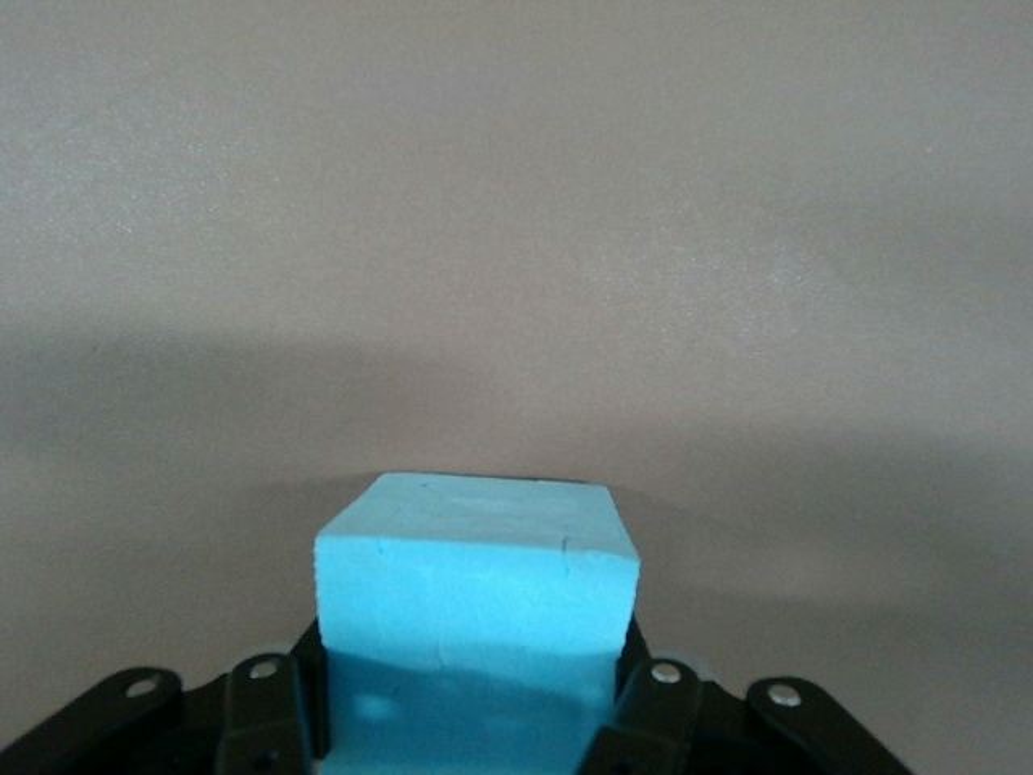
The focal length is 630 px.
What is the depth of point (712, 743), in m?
0.10
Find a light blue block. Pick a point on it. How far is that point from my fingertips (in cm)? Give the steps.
Where the fingertips would meet: at (482, 631), depth ≈ 16.4 cm
Light blue block: at (475, 598), depth ≈ 11.9 cm
Forward = object depth - fingertip depth = 11.9 - 16.4 = -4.5 cm
Right of the fingertips ≈ 0.2 cm
Down from the fingertips ≈ -2.3 cm
Total distance = √(forward² + right² + down²) = √((-4.5)² + 0.2² + (-2.3)²) = 5.1 cm
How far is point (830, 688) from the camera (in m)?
0.19
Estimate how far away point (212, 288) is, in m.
0.17
